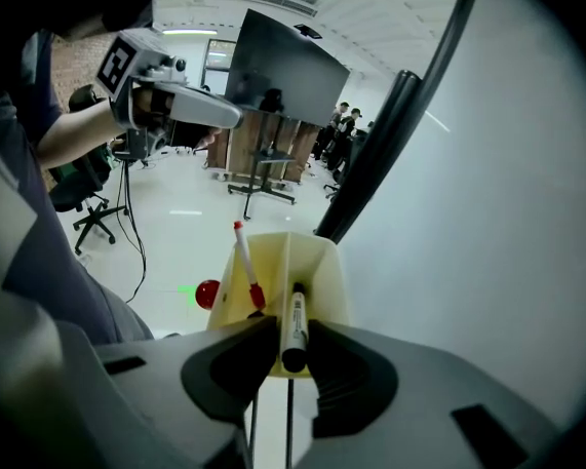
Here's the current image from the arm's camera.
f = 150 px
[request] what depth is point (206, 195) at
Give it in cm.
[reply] The camera is separated from point (206, 195) by 173 centimeters.
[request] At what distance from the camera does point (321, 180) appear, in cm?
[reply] The distance between the lens and point (321, 180) is 312 centimeters.
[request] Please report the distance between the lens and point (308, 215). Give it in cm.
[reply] Along the camera's viewing axis, point (308, 215) is 208 centimeters out.
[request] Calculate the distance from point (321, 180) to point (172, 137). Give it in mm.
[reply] The direct distance between point (321, 180) and point (172, 137) works out to 3202 millimeters.
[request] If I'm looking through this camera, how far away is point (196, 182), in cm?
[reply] Point (196, 182) is at a depth of 185 centimeters.
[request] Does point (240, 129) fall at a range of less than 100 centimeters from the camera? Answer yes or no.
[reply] no
